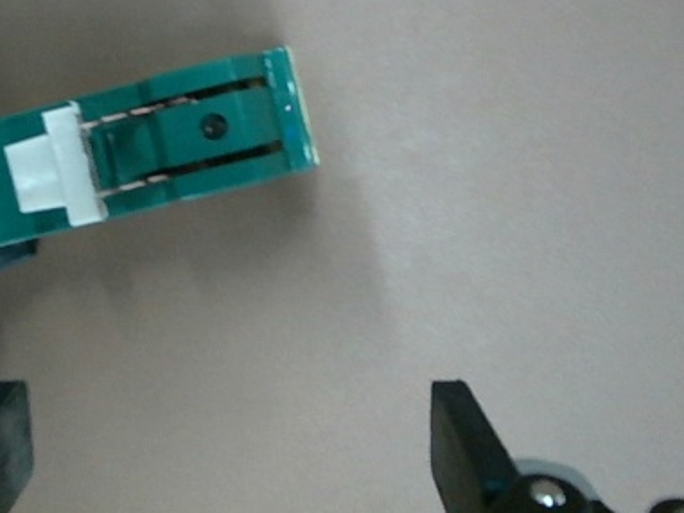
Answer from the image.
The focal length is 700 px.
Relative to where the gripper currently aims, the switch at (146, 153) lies one inch left and two inches up.
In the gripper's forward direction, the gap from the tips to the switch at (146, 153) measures three inches.
